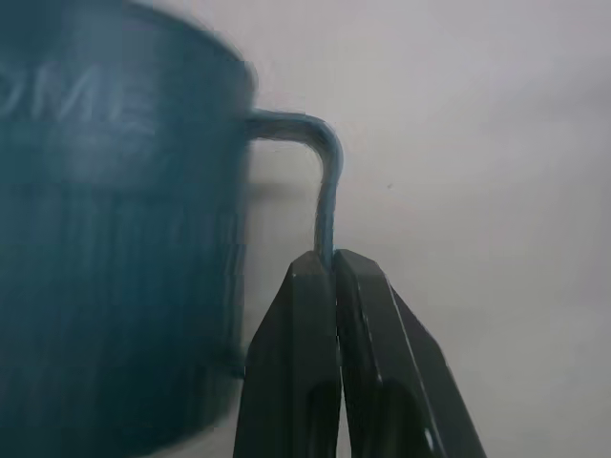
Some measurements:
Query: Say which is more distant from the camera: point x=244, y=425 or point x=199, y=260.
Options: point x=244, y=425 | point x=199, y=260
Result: point x=199, y=260
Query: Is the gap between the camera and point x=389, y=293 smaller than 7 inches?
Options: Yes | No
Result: Yes
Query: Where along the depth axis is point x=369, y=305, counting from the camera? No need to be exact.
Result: 3 inches
